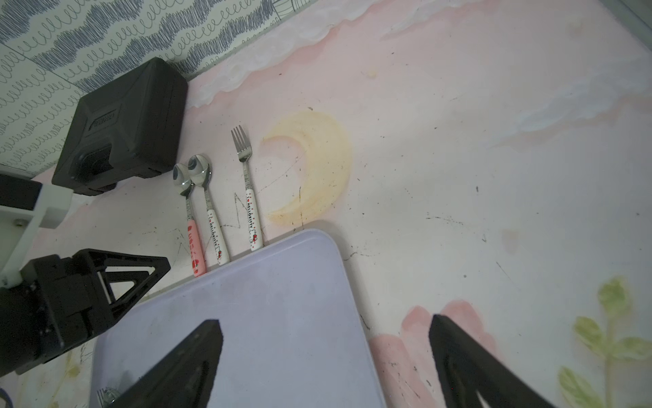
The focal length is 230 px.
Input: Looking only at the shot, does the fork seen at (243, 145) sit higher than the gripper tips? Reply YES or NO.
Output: YES.
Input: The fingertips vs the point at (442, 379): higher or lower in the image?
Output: The fingertips are higher in the image.
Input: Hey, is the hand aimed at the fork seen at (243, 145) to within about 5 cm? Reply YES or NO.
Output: NO
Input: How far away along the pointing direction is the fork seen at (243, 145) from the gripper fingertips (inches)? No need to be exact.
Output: That'd be 11 in.
